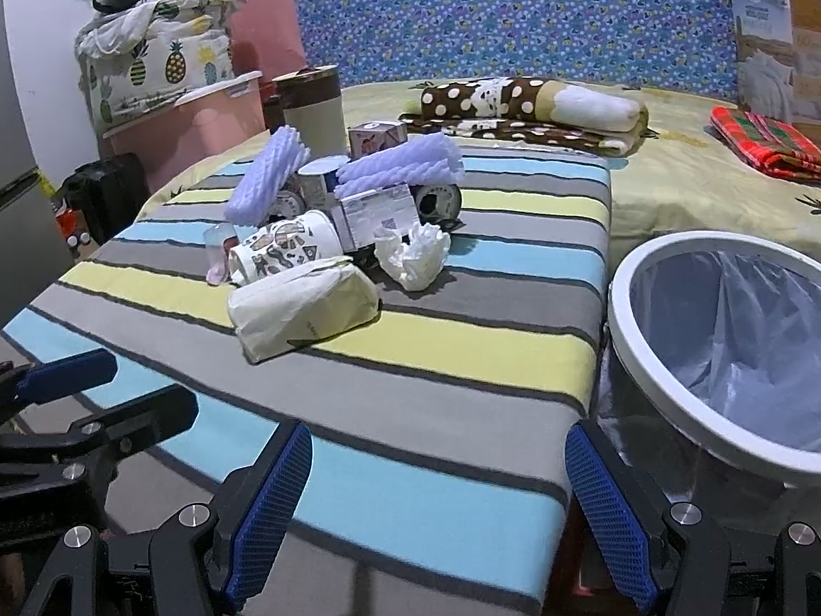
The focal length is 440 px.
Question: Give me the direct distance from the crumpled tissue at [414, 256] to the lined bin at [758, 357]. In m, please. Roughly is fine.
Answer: Approximately 0.33 m

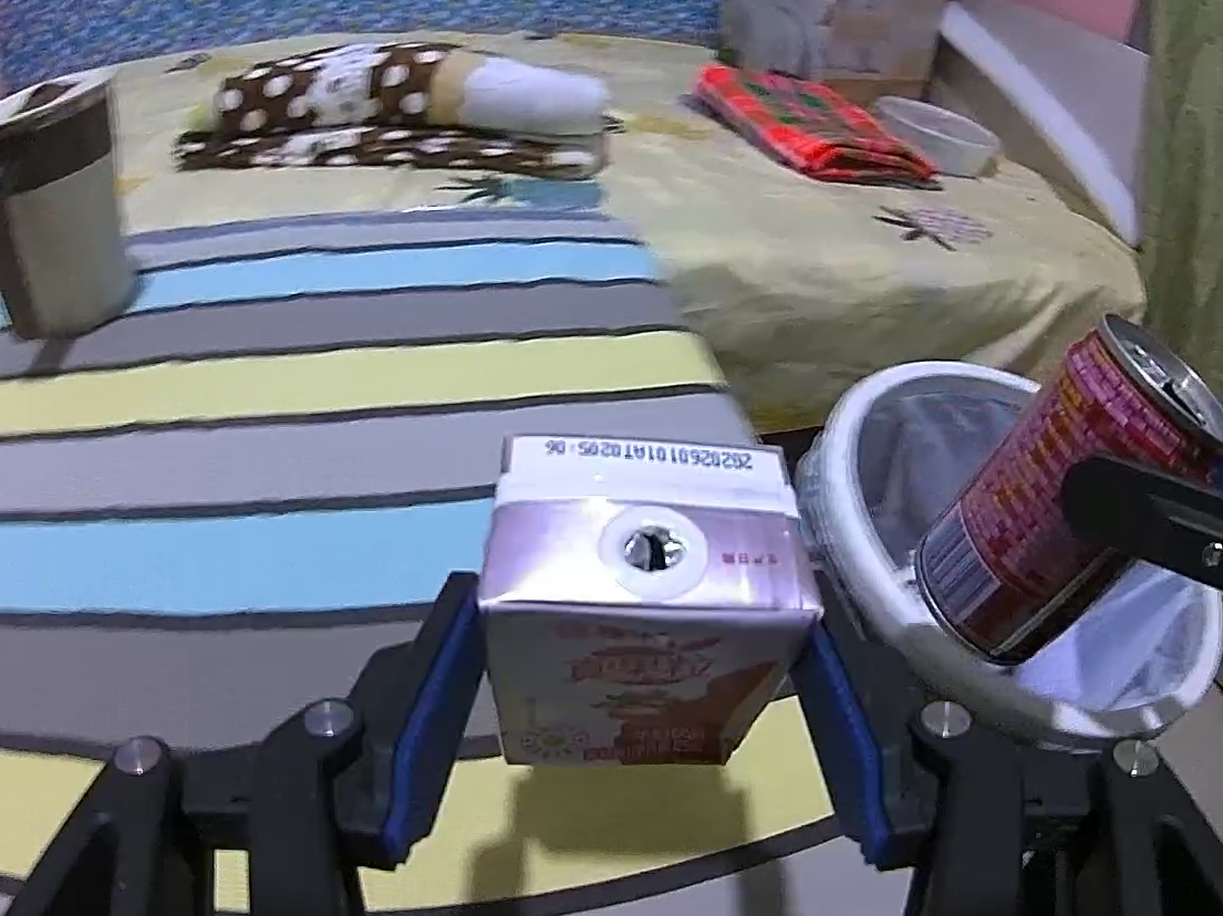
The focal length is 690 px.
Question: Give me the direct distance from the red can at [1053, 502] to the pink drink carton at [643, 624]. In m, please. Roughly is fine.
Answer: Approximately 0.10 m

